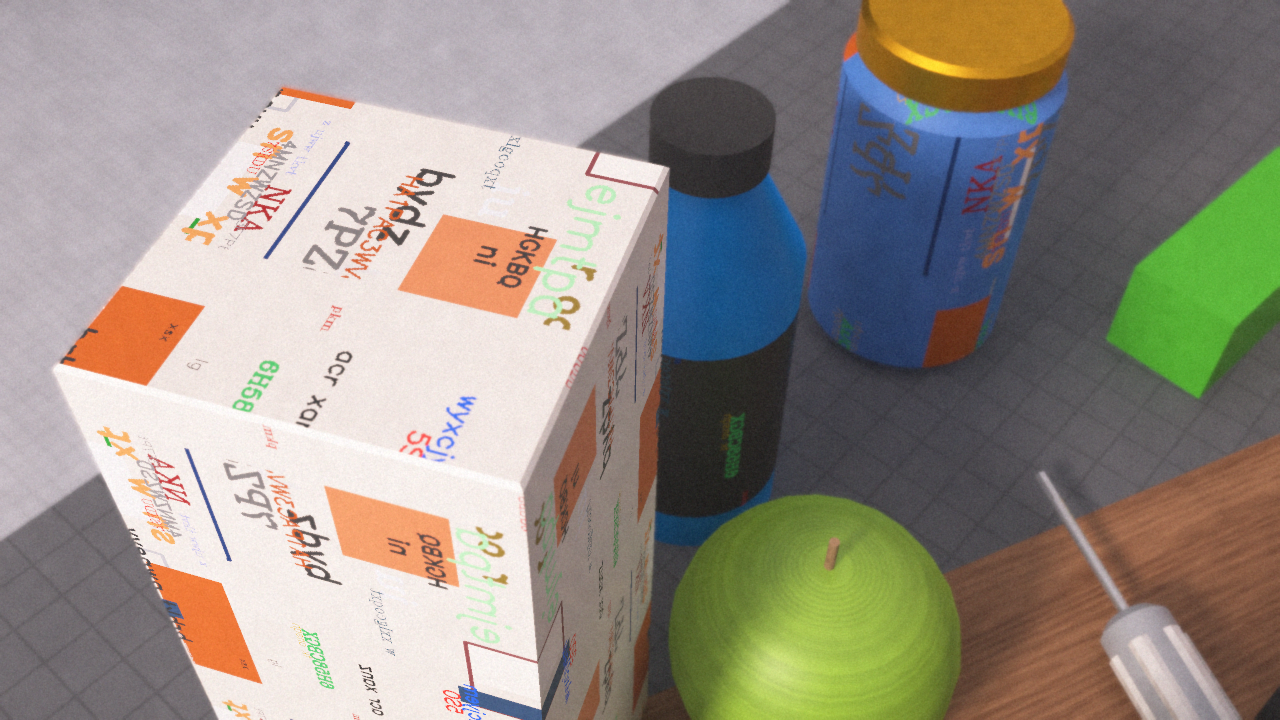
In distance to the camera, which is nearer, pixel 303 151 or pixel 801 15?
pixel 303 151

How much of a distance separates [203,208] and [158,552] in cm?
5.9

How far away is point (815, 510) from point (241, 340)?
0.571 ft

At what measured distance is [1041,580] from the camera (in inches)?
15.44

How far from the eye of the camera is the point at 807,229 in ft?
1.624

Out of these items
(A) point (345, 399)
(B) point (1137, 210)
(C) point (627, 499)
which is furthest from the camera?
(B) point (1137, 210)

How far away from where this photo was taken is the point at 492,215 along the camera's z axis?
21.3 cm

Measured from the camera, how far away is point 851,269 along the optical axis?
1.387 feet

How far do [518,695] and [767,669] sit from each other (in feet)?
0.323

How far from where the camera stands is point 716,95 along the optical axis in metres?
0.317

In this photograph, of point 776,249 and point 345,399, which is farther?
point 776,249

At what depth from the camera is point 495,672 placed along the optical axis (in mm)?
219

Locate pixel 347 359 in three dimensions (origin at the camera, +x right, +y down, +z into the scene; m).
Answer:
(-0.043, 0.000, 0.192)

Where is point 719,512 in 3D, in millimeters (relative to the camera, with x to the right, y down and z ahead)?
(23, 45, 389)

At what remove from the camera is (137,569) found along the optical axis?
391 millimetres

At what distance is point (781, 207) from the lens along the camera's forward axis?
1.086ft

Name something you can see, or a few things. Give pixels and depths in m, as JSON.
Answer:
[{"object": "block", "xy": [1208, 286], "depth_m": 0.428}, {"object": "bottle", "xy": [721, 305], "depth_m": 0.325}]

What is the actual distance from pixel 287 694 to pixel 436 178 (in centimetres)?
10.5
